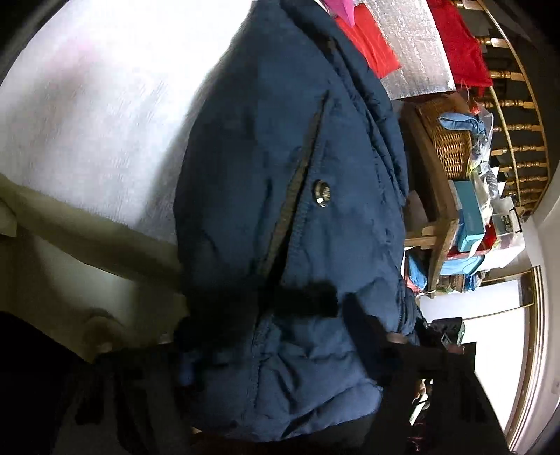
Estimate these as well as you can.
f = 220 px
[request] i need the depth for pixel (438, 292)
Answer in mm.
[reply] 1892 mm
[request] Find the distance between the wicker basket at (447, 139) and the camera. Answer in mm.
[reply] 678 mm
[request] How far do you reckon pixel (383, 83) is from the wicker basket at (447, 139), in mm?
[reply] 478 mm
[request] Answer this for the image: pixel (349, 81) closer to the camera than pixel (411, 196)? Write 1 for yes and 0 for no.
[reply] 1
[request] At what distance from the camera does pixel (460, 240) appear, in mm?
[reply] 779 mm
